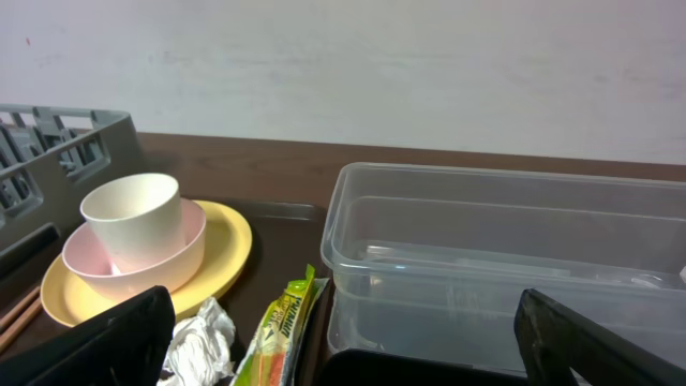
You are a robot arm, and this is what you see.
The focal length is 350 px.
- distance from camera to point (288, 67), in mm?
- 569 mm.
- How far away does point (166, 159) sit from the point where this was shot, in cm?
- 58.1 cm.
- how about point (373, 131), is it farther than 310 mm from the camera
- Yep.
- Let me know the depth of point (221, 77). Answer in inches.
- 23.5 in.
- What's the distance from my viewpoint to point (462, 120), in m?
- 0.564 m.
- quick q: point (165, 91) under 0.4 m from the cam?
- Nope.
